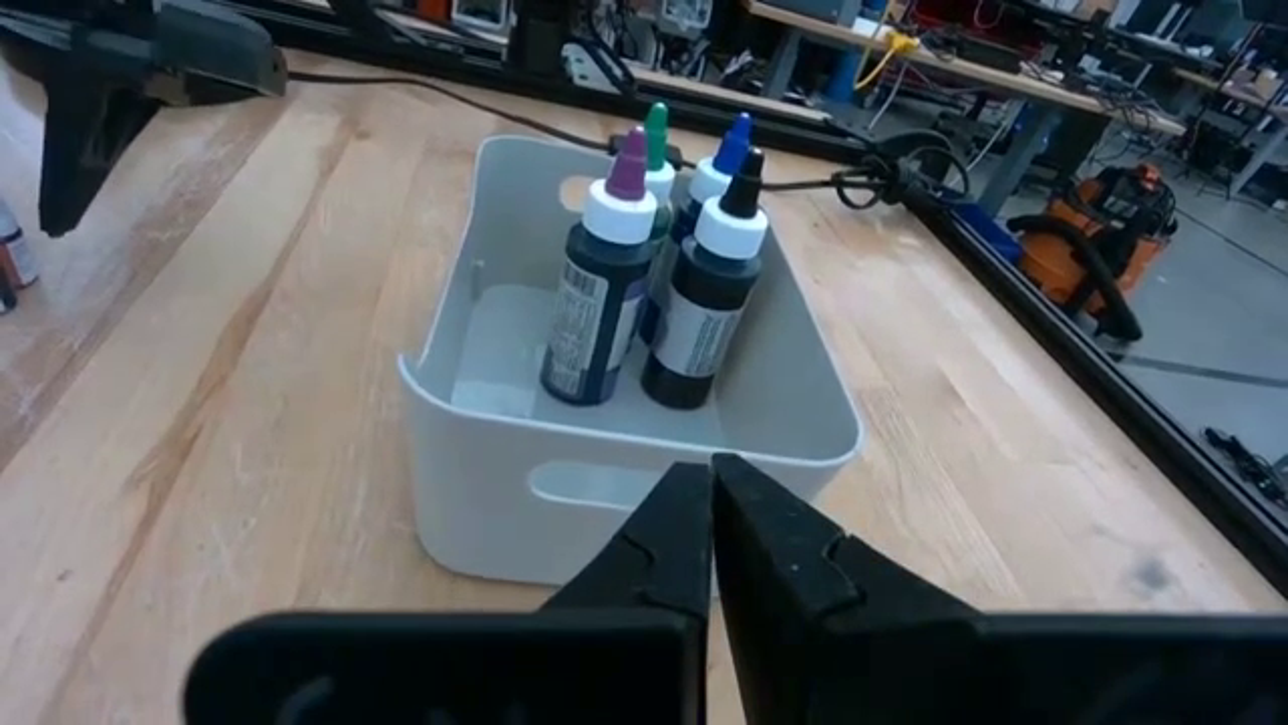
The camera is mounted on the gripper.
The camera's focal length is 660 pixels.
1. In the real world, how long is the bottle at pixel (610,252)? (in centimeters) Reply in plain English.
That's around 11.7 centimetres.
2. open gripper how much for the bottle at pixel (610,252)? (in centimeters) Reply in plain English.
Somewhere near 3.2 centimetres.
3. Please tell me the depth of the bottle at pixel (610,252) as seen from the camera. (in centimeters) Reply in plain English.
Roughly 24.9 centimetres.
